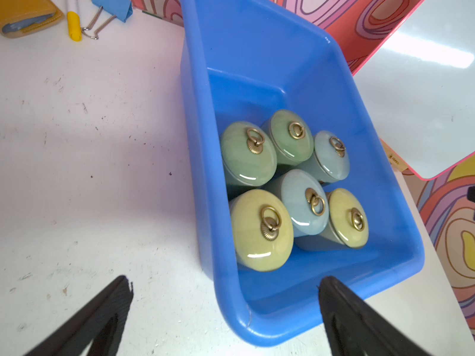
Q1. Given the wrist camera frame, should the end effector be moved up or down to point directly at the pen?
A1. up

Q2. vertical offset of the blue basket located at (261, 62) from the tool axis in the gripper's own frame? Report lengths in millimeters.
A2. up: 96 mm

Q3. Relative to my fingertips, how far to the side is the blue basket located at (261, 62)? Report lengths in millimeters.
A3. right: 73 mm

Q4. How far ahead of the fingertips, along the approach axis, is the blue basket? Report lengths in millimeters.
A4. 373 mm

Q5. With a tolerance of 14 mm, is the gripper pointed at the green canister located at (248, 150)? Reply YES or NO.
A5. NO

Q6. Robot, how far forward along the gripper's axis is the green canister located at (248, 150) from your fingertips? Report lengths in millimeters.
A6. 152 mm

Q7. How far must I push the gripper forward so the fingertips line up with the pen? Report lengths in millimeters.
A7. 275 mm

